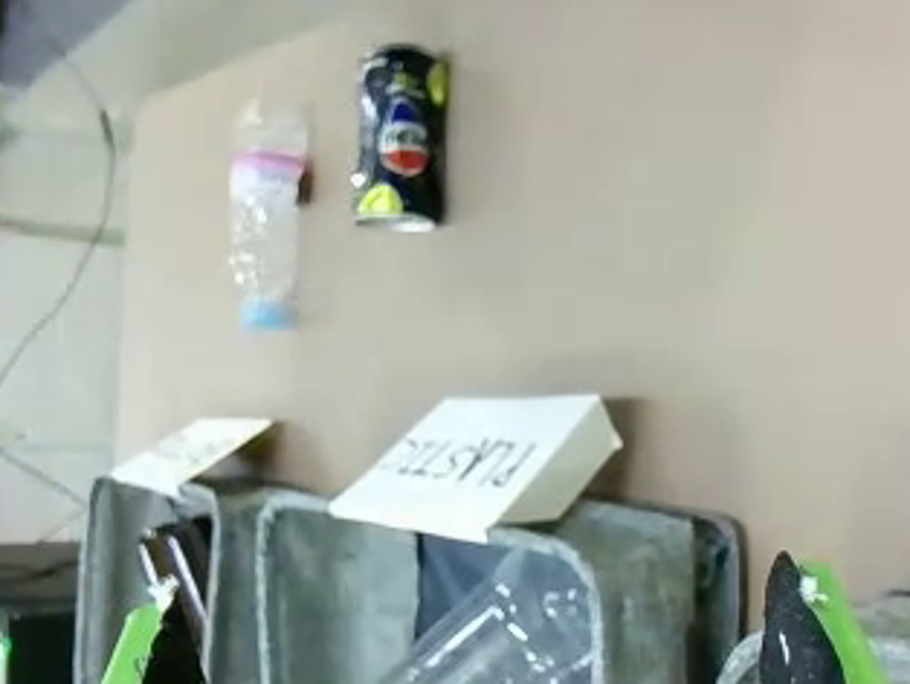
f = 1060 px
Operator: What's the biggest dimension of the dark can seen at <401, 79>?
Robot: That's around 11.6 cm.
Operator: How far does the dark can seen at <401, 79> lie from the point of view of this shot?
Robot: I'd estimate 63.6 cm.
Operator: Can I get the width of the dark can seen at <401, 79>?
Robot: roughly 5.2 cm
